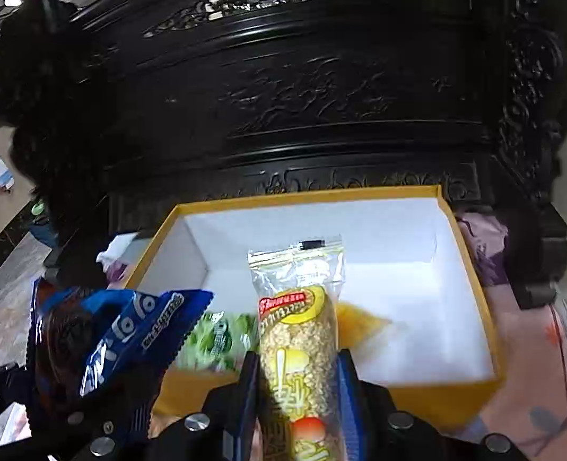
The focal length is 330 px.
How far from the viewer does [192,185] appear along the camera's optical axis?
0.488 metres

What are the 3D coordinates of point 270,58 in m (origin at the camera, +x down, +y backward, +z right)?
(-0.220, -0.372, -0.019)

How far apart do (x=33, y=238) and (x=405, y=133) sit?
3.449 m

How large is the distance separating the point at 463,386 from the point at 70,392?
0.214 meters

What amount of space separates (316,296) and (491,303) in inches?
12.60

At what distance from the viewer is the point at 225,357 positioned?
32.7cm

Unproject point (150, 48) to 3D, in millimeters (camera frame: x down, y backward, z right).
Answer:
(-255, -370, -181)

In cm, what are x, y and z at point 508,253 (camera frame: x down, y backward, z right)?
(2.0, -34.8, 29.0)

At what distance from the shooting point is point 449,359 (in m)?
0.281

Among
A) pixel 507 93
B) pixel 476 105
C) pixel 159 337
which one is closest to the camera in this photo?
pixel 159 337

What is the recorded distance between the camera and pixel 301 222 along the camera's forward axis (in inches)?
15.15

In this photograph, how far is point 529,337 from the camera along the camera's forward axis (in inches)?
10.91

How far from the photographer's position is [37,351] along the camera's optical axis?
115mm

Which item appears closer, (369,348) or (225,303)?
(369,348)

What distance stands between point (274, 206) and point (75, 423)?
1.040ft

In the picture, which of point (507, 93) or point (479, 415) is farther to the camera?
point (507, 93)

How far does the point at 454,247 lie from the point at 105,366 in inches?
11.52

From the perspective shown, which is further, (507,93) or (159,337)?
(507,93)

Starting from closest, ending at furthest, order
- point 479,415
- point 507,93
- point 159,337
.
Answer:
point 159,337, point 479,415, point 507,93

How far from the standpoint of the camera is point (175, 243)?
0.392 m

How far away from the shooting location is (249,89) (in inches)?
15.85

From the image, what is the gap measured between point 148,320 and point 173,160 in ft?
1.297

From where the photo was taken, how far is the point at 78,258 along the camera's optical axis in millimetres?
439
